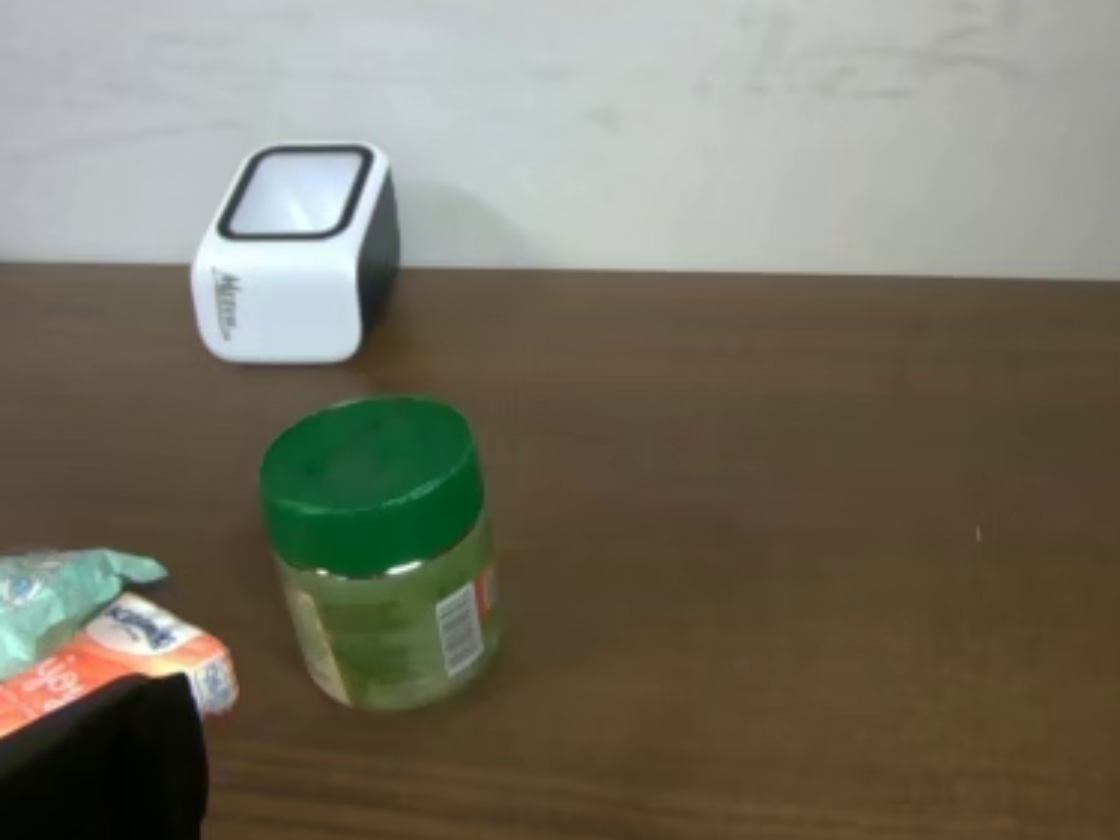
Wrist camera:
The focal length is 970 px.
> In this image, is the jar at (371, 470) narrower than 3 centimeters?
No
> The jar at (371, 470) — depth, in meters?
Roughly 0.290 meters
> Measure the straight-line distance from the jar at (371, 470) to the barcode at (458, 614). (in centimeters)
Roughly 5.4 centimeters
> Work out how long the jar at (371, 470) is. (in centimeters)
Roughly 9.9 centimeters
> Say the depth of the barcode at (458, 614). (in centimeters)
Roughly 30.4 centimeters
